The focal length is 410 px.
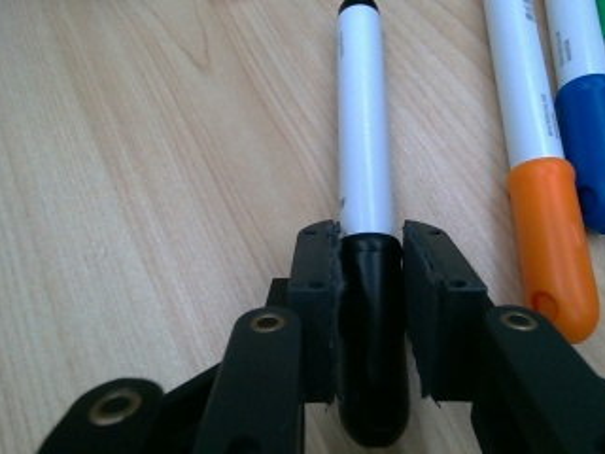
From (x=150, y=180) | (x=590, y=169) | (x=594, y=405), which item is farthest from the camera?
(x=150, y=180)

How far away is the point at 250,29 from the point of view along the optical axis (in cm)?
15.1

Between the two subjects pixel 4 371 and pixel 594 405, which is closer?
pixel 594 405

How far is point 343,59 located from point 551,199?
68 millimetres

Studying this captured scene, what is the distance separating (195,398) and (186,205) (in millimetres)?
71

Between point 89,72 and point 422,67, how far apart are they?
0.115m

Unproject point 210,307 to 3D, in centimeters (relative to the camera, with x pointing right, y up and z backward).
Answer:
(-2.4, -2.2, -11.3)

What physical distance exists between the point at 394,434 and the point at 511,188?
0.073 m

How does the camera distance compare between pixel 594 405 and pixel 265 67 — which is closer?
pixel 594 405

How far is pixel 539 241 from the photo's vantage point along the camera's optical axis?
3.88 inches

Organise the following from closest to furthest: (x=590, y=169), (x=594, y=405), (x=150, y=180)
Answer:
(x=594, y=405) → (x=590, y=169) → (x=150, y=180)

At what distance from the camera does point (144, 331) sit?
4.38 inches

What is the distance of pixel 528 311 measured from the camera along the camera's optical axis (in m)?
0.064

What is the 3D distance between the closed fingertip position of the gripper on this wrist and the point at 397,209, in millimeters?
18

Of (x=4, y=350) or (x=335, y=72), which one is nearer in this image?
(x=4, y=350)

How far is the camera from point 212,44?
0.149 m

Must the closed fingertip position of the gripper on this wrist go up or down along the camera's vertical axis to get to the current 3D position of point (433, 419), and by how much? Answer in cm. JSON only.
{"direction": "down", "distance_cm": 3.7}

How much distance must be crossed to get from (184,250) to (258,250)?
21mm

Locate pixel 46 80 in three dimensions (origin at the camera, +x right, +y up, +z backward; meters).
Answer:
(-0.087, 0.050, -0.147)

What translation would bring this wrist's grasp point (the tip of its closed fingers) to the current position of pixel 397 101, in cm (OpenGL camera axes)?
(1.4, 4.8, -2.3)

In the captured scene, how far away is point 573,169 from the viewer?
0.109 meters

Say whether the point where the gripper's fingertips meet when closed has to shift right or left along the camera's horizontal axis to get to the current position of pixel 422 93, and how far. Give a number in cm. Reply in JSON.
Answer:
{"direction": "right", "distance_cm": 2.2}

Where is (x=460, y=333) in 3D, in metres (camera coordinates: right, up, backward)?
(0.027, -0.018, -0.068)

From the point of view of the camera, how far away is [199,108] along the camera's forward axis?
0.454ft

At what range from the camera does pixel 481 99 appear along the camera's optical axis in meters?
0.133

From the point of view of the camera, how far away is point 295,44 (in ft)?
0.482

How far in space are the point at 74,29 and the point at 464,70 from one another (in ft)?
0.462
